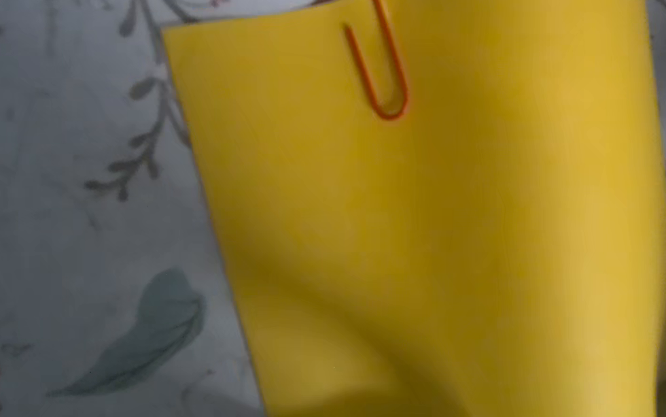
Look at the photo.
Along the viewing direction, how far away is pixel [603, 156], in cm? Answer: 8.1 centimetres, roughly.
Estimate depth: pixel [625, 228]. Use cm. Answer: It's about 8.4 centimetres away.
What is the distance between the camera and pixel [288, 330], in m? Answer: 0.095 metres or so.
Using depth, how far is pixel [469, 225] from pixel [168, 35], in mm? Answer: Close to 65 millimetres.
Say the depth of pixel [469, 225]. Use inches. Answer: It's 3.5 inches away.
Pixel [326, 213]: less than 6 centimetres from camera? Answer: nope
